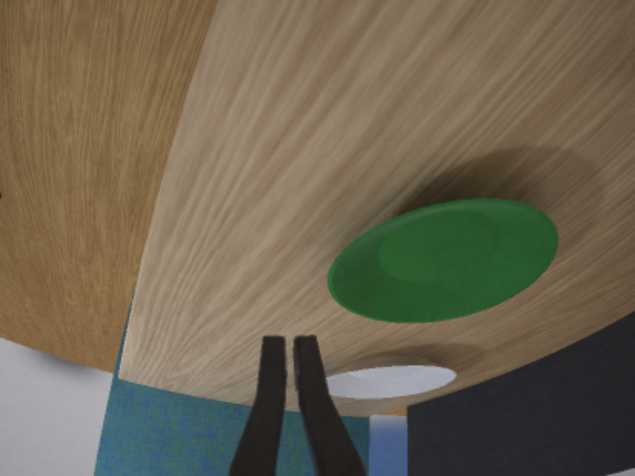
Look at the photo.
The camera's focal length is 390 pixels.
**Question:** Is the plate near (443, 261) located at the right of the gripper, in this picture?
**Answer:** Yes.

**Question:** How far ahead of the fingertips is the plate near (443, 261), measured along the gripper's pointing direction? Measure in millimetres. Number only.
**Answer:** 97

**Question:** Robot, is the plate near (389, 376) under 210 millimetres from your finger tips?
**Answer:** No.

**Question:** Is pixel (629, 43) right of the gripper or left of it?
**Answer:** right

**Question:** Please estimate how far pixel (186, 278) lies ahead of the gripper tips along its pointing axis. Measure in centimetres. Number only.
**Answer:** 13.2

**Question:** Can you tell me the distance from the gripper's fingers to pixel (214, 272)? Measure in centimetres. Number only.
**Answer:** 15.1

